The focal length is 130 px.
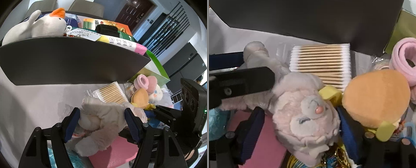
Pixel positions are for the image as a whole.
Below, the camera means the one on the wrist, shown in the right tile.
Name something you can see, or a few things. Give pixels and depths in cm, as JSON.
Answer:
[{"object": "orange-headed toy", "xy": [375, 97], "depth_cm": 10.2}]

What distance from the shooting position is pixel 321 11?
5.03 inches

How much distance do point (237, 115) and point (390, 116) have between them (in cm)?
17.3

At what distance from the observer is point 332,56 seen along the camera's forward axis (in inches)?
6.08

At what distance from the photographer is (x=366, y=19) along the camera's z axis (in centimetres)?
11.4

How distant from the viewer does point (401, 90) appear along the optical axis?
9.8 centimetres

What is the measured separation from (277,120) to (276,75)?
0.037 m

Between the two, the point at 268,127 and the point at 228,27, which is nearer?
the point at 268,127

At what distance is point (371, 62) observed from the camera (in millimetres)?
161

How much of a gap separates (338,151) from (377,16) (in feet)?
0.416

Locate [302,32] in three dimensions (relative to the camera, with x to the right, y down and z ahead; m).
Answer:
(-0.013, -0.072, 0.179)

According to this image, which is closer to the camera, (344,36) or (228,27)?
(344,36)

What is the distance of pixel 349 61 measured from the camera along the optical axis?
149 millimetres

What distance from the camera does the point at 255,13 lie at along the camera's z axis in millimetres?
168

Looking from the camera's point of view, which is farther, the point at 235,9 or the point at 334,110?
the point at 235,9

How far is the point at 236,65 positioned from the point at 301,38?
0.103m

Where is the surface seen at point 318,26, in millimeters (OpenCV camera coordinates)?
(8, -71, 153)

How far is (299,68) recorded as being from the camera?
15.6 cm
